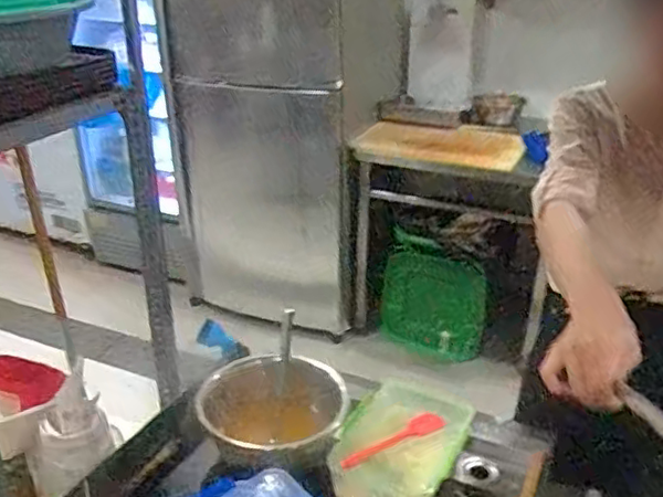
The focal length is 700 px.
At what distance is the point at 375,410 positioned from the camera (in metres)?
1.18

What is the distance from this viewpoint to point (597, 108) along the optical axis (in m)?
1.04

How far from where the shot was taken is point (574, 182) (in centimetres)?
104.7

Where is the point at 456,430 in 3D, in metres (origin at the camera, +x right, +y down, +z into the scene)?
(0.197, 0.286, 1.105)

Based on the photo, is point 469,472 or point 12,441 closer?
point 12,441

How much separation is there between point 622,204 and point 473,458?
0.48 metres

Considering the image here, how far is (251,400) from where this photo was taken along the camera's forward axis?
4.037 feet

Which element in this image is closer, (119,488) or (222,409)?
(119,488)

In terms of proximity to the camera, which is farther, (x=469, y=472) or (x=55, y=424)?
(x=469, y=472)

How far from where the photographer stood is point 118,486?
3.415 ft

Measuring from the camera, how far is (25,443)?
3.398 feet

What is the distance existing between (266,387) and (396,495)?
30.2 cm

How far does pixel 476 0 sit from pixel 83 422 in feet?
7.07

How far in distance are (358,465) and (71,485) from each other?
1.438ft

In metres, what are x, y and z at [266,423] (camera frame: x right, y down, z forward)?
(-0.114, 0.307, 1.221)

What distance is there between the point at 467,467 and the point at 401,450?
0.16 meters

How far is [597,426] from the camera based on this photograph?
116.4cm

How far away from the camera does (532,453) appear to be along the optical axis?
1.19 m

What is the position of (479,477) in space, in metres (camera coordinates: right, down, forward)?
(0.245, 0.382, 1.174)

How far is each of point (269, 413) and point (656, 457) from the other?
0.64 meters

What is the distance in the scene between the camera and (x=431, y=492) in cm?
106.1
